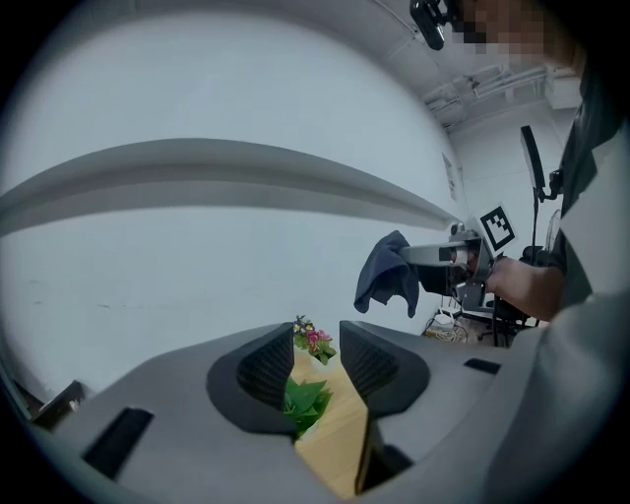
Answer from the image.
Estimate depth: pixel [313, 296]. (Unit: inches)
25.0 in.
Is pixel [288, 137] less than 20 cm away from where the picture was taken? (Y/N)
N.
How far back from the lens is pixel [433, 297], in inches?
52.0 in.
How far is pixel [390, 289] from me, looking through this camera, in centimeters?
22.7 cm.
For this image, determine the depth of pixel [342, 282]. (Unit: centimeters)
70.7 cm.
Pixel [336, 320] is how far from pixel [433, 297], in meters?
1.340 m.
